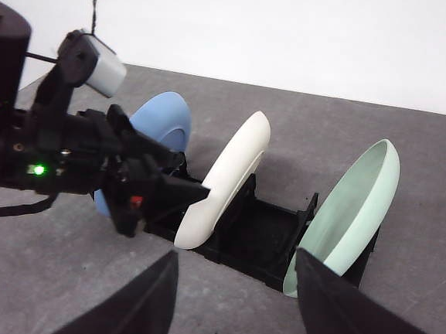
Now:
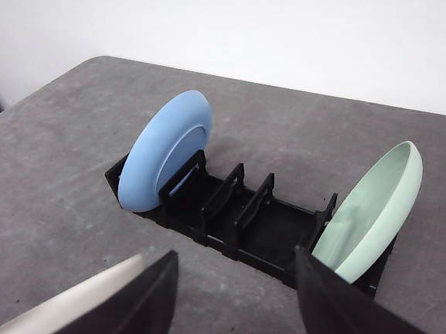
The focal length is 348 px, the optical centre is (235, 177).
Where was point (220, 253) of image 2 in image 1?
[202, 256]
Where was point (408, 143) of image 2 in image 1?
[385, 141]
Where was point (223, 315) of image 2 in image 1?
[206, 320]
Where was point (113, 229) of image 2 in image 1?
[92, 235]
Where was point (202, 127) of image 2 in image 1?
[181, 129]
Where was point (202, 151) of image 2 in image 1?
[182, 153]
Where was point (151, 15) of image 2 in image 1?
[129, 15]
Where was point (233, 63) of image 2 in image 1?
[213, 63]
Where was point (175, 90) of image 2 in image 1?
[156, 91]
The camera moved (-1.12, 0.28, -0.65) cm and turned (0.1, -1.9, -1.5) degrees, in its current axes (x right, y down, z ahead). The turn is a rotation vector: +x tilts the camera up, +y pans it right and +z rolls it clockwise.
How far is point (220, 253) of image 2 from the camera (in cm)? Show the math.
Match in image 1: (202, 256)
Lens distortion: small
Without the rotation = (202, 256) rotated by (-0.1, 1.9, 1.5) degrees = (212, 256)
Shift in x = 212 − 220 = -8 px, too small to triangulate
Depth ≈ 49.5 cm
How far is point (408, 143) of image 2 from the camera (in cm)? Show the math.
Match in image 1: (385, 141)
Lens distortion: small
Without the rotation = (385, 141) rotated by (-0.1, 1.9, 1.5) degrees = (400, 145)
Shift in x = 400 − 408 = -8 px, too small to triangulate
Depth ≈ 35.6 cm
